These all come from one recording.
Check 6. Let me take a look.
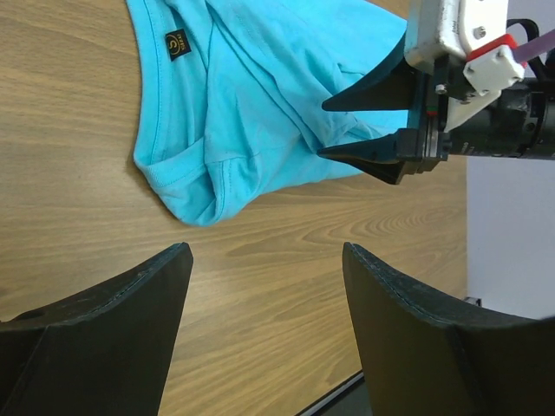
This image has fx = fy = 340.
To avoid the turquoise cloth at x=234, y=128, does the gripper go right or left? right
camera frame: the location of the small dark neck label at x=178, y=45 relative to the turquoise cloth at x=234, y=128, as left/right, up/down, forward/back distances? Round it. 4 centimetres left, 5 centimetres up, 3 centimetres back
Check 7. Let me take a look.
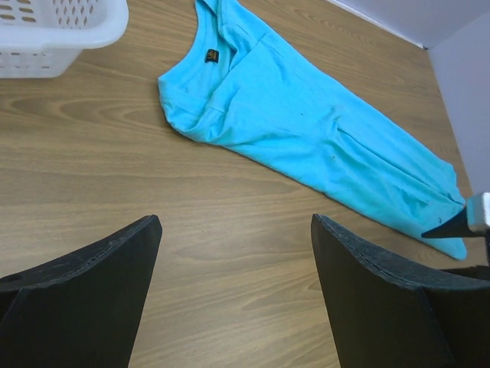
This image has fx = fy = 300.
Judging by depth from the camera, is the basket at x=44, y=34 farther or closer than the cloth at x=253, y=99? closer
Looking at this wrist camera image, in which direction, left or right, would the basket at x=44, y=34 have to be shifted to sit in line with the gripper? right
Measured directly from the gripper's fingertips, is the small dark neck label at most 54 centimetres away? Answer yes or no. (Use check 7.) yes
